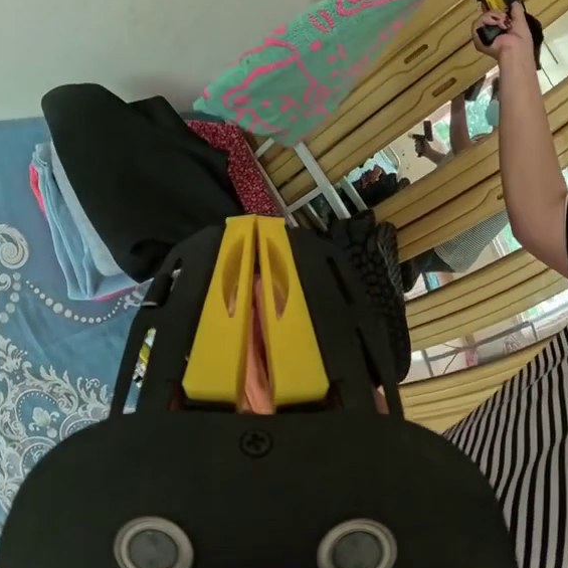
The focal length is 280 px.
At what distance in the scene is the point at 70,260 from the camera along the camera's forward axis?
600 mm

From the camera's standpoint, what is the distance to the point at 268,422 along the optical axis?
5.7 centimetres

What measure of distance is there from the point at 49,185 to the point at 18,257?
0.763 feet

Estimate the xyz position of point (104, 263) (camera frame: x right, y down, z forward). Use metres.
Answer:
(-0.438, -0.034, 0.602)

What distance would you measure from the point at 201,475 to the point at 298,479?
0.061 feet

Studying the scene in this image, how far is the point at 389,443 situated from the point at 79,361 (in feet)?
2.857

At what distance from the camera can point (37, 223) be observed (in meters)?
0.633

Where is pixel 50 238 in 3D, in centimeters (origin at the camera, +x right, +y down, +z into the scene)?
(-70.4, -10.6, 66.3)

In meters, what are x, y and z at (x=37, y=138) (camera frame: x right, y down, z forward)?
(-0.848, -0.463, 0.638)

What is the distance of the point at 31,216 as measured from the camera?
24.38 inches

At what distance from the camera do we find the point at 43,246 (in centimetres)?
64.3

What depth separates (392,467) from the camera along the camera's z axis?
52mm

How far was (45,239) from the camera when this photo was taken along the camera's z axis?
0.650 m

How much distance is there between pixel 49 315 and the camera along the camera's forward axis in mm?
626

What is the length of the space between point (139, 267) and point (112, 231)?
0.096 m

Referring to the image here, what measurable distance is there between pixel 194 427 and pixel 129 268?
1.892 feet

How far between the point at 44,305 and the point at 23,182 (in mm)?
403

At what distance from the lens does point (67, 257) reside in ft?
1.960
